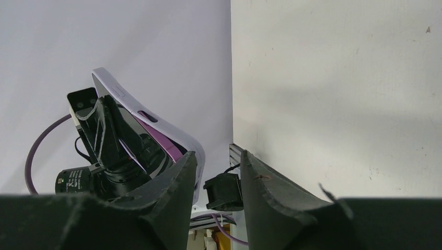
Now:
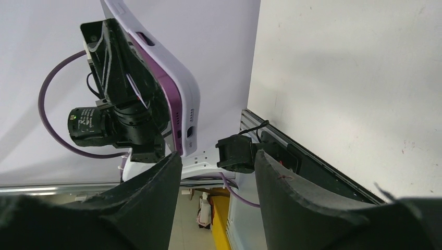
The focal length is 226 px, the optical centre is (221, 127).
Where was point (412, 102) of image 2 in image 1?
[368, 131]
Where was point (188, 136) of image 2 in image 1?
moved
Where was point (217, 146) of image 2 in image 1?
[204, 187]
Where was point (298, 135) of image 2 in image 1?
[281, 166]
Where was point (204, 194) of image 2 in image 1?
[207, 231]
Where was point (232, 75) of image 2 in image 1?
[215, 113]
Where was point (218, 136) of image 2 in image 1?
[209, 173]
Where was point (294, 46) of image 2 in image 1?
[265, 82]
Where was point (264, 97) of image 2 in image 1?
[246, 131]
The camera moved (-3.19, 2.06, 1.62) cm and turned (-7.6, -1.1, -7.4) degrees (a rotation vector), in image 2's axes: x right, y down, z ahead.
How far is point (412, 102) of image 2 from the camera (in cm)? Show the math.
Same point in image 1: (368, 131)
Lens distortion: small
Corrected for the turn = (368, 131) rotated by (7.6, 1.1, 7.4) degrees = (375, 120)
Disparity in x = 375 - 412 = -37 px
Pixels from centre = 375 - 221 = 154 px
Depth = (focal length * move right - pixels from centre * move ahead) / disparity = (226 * (-3.19) - 154 * 1.62) / (-37) = (-720.94 - 249.48) / (-37) = -970.42 / (-37) = 26.2 cm
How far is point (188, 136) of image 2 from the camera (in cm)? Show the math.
Same point in image 1: it moved, so can't triangulate
Depth ≈ 14.5 cm
